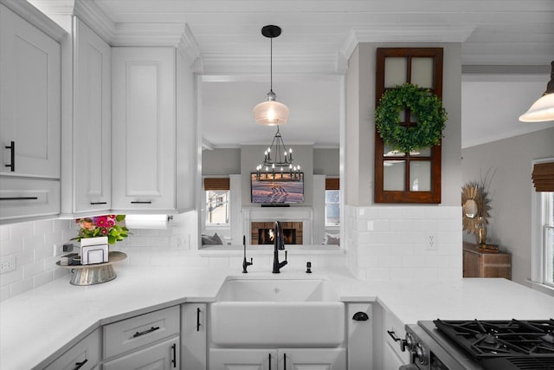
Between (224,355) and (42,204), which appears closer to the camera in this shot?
(42,204)

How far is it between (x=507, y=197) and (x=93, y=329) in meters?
6.17

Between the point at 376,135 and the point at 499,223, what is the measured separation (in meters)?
4.94

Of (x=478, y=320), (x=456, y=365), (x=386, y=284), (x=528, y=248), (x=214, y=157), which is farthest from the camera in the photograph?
(x=214, y=157)

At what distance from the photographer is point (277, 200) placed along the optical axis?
6.89 meters

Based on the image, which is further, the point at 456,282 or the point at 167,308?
the point at 456,282

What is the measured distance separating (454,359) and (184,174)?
176 centimetres

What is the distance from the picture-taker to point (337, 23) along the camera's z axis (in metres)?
1.90

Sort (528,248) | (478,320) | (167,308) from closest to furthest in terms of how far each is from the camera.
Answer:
(478,320), (167,308), (528,248)

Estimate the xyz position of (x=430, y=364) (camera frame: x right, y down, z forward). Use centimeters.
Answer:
(57, 66, 113)

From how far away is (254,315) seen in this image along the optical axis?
5.42 ft

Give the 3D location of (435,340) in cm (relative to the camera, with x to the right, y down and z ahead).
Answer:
(60, 59, 116)

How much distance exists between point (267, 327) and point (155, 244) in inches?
44.6

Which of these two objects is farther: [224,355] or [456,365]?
[224,355]

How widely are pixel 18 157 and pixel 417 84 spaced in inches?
85.9

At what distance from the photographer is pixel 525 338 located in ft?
3.75

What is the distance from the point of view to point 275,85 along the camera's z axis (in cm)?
324

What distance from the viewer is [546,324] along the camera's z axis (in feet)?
4.21

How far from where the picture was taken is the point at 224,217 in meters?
7.59

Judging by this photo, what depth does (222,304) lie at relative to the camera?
5.52 ft

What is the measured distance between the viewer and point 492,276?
16.5 ft

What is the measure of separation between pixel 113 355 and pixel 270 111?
1599mm

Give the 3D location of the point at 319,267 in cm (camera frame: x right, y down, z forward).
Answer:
(32, 62, 232)
